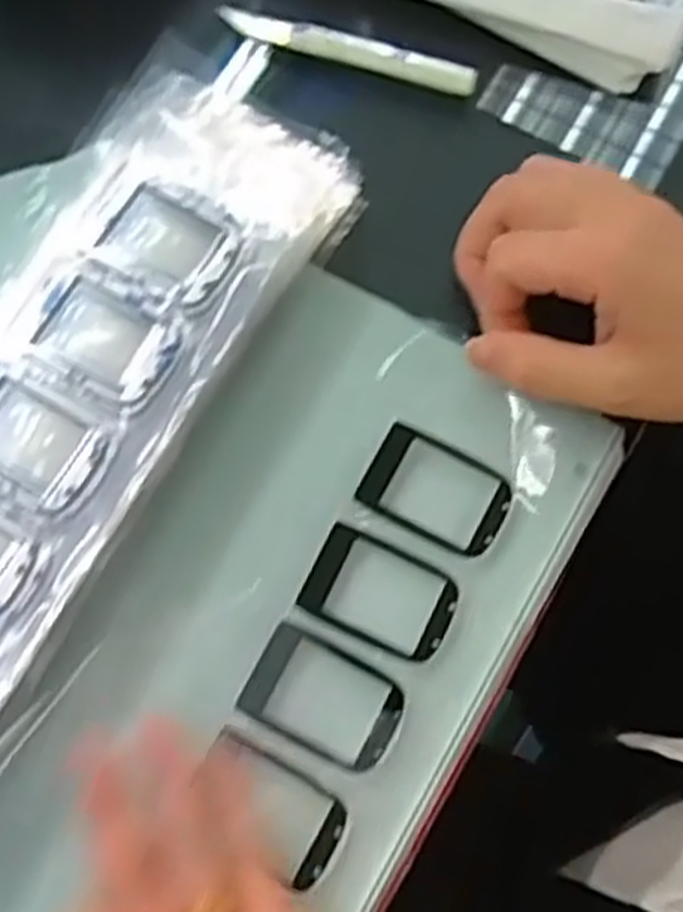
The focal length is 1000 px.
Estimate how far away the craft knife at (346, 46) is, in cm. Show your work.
Opposite edges: (217, 13), (476, 84)
True span across the line of sight: about 11.1 cm
Span in pixels = sqrt((476 - 217)^2 + (84 - 13)^2) = 269 px
Distance = focal length * true span / span in pixels = 1000 * 11.1 / 269 = 41.3 cm
